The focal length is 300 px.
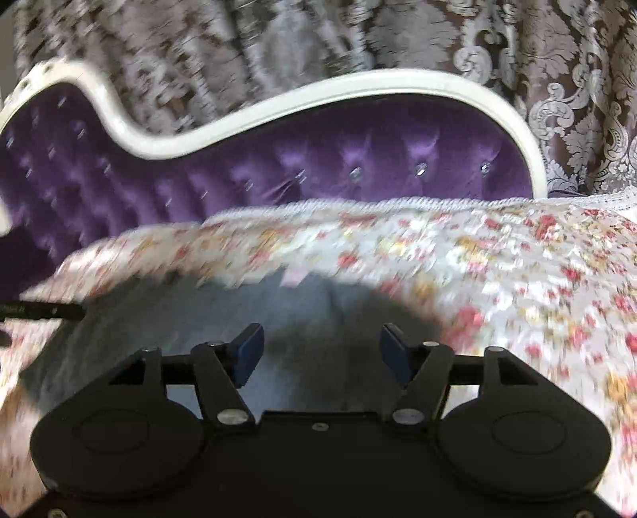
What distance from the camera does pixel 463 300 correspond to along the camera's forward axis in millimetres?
234

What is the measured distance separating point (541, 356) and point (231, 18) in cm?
57.4

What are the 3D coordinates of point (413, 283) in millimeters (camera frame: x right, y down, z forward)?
(84, 20, 267)

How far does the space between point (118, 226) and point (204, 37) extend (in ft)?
1.42

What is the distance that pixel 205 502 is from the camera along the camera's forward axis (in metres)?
0.03

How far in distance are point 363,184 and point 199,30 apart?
0.39 metres

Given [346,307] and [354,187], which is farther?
[354,187]

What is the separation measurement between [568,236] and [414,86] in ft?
0.94

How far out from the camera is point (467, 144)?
1.180 ft

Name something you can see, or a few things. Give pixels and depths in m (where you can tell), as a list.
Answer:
- purple tufted headboard (358, 159): 0.404 m
- damask curtain (557, 60)

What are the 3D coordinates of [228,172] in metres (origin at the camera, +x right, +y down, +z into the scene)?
(-0.156, -0.149, 0.464)

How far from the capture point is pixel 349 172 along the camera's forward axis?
0.41 metres

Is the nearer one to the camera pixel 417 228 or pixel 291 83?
pixel 417 228

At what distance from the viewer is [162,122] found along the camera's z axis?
484 millimetres

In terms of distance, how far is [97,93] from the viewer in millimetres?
440

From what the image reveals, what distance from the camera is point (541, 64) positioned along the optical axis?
0.890 ft

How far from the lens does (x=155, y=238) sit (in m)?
0.46

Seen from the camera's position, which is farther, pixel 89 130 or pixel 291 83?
pixel 89 130
